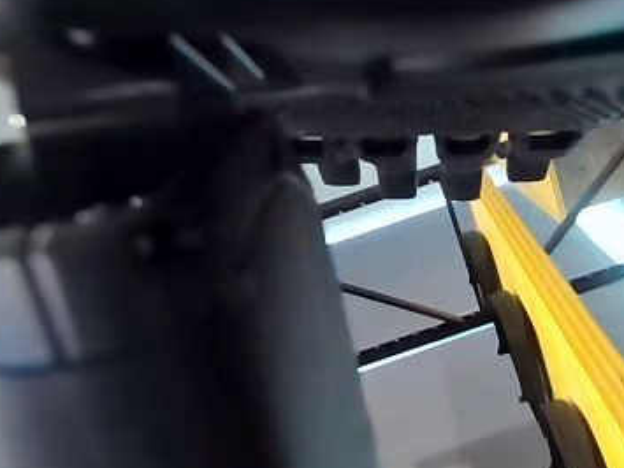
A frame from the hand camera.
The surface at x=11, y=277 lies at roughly 5 cm from the camera.
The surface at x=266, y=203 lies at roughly 6 cm from the camera.
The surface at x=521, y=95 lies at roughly 7 cm from the camera.
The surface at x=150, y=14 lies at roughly 6 cm from the camera.
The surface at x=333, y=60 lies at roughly 7 cm from the camera.
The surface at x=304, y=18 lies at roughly 6 cm from the camera.
